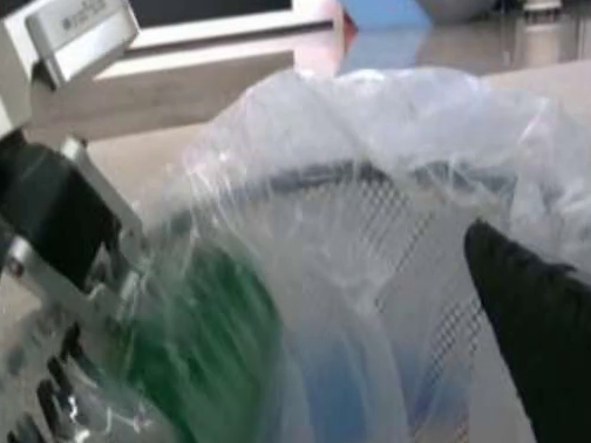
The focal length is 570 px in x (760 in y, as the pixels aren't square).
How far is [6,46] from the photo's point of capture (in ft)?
0.617

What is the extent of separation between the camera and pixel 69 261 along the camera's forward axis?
0.183 meters

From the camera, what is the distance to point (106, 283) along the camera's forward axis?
192 millimetres

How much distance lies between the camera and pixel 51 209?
0.587ft

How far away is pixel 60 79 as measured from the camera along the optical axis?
7.90 inches

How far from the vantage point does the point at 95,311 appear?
19.1 centimetres
